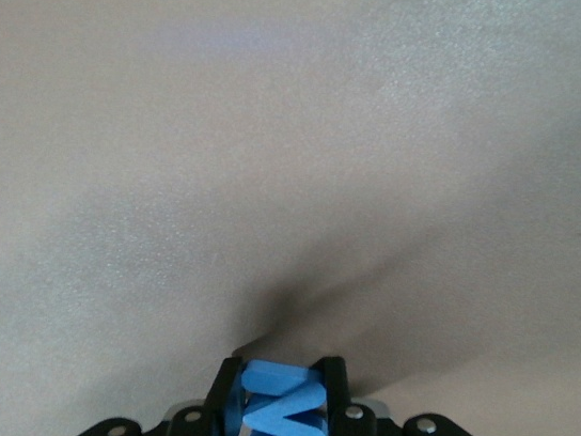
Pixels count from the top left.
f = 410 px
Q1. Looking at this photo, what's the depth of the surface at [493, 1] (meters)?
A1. It's roughly 0.128 m from the lens.

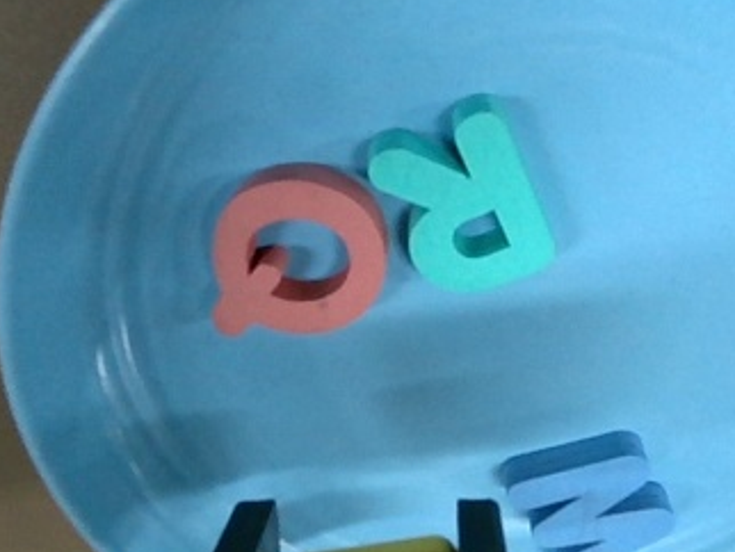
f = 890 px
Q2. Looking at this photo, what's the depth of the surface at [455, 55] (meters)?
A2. It's roughly 0.147 m from the lens.

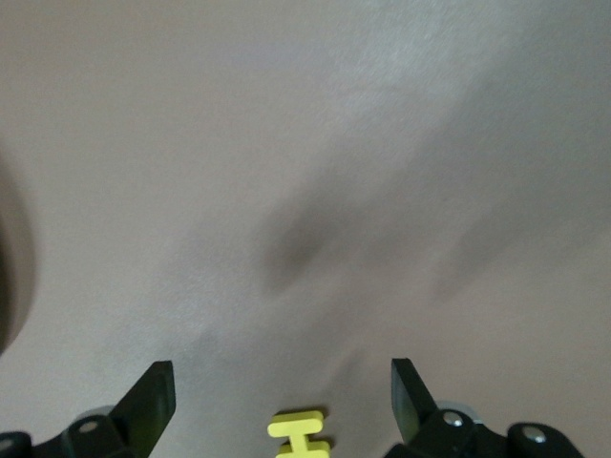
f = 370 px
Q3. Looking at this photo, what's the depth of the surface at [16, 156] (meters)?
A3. It's roughly 0.207 m from the lens.

